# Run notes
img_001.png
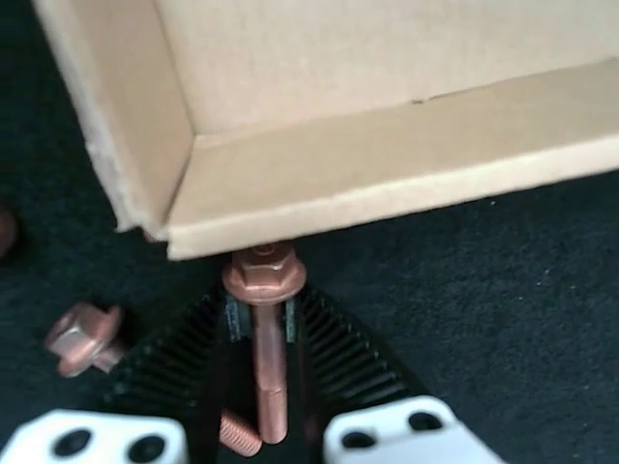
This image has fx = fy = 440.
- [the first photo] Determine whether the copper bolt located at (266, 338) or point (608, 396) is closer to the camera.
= copper bolt located at (266, 338)
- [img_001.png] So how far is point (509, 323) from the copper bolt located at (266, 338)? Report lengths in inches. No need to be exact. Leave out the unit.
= 3
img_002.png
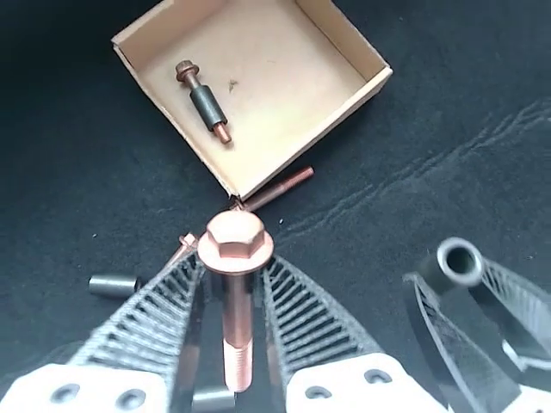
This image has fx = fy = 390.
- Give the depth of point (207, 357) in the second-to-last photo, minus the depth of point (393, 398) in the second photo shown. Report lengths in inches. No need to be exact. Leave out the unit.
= 1
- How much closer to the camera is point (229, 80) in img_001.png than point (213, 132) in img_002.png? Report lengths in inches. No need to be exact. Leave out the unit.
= 8
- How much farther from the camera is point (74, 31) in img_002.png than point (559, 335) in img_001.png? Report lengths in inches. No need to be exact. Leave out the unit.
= 7
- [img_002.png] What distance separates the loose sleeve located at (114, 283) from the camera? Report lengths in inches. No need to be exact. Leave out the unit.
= 11
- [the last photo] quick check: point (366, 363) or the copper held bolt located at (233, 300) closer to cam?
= point (366, 363)
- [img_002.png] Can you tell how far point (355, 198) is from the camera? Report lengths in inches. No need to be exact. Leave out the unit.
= 13
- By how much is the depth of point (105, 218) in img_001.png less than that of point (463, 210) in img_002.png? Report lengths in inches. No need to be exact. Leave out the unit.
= 8
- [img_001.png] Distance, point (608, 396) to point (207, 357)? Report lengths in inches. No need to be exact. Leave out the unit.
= 6
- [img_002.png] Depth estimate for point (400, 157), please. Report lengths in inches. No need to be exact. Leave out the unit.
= 13
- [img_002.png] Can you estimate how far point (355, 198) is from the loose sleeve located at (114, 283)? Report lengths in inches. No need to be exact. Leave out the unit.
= 8
